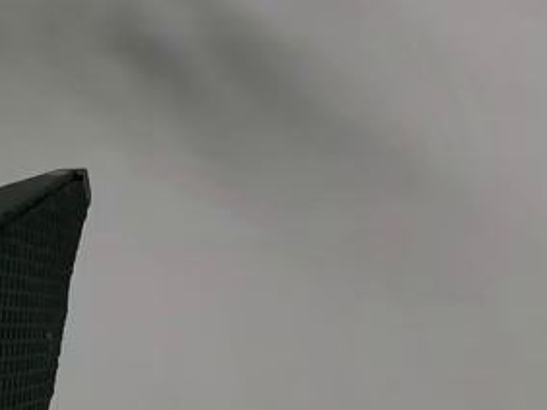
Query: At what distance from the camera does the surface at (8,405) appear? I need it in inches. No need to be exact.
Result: 3 inches.
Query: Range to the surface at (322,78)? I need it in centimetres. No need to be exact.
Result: It's 30 centimetres away.
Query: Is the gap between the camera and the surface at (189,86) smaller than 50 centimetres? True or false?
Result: true
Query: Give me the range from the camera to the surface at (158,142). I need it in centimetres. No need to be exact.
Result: Looks like 28 centimetres.
